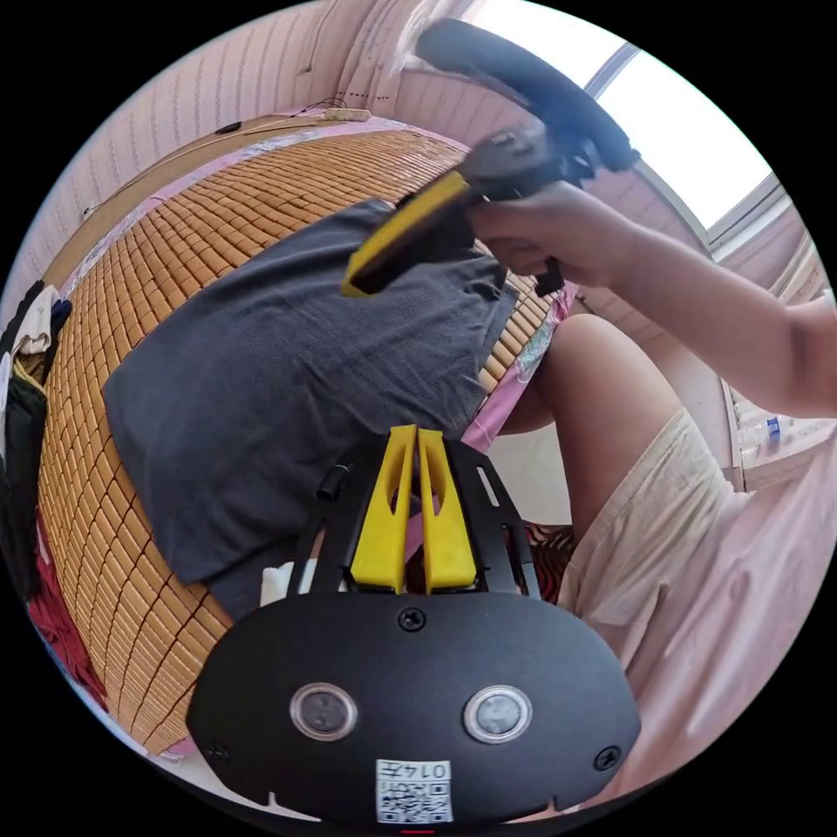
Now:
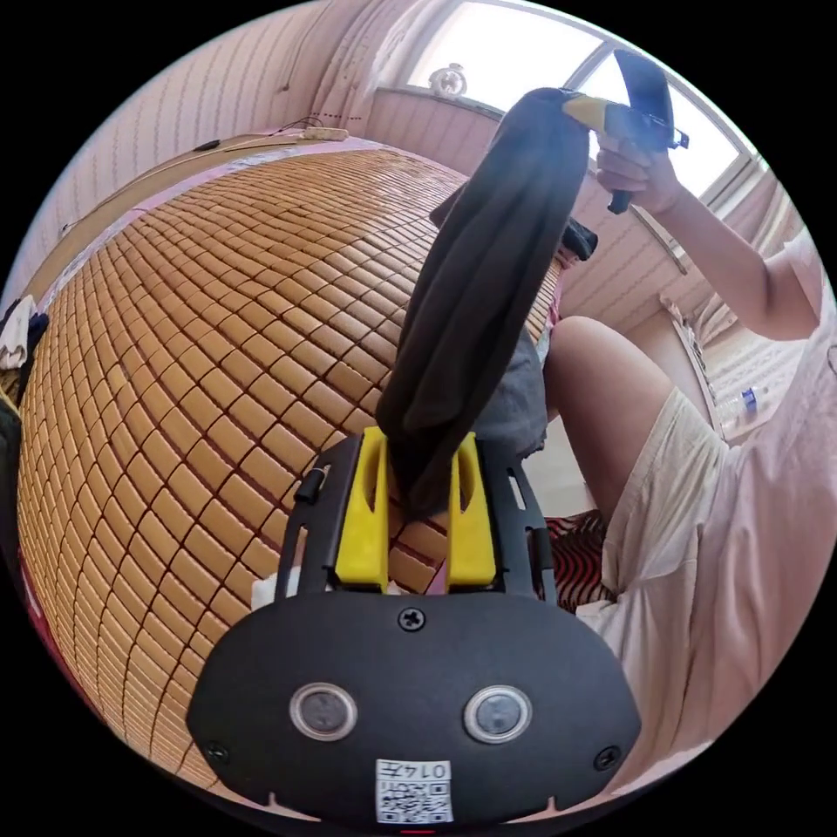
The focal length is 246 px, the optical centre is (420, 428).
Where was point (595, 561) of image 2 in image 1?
[556, 581]
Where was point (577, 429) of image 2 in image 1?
[566, 439]
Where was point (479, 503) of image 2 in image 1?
moved
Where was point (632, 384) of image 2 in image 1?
[630, 399]
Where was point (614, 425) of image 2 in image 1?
[601, 441]
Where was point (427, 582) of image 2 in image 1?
hidden
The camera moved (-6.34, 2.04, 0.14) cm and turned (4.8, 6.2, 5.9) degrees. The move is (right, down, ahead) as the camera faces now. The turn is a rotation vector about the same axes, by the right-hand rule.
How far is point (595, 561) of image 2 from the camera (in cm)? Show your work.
Match in image 1: (556, 581)
Lens distortion: too large to triangulate
Estimated depth ≈ 23.5 cm
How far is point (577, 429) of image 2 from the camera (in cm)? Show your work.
Match in image 1: (566, 439)
Lens distortion: too large to triangulate
Estimated depth ≈ 31.7 cm
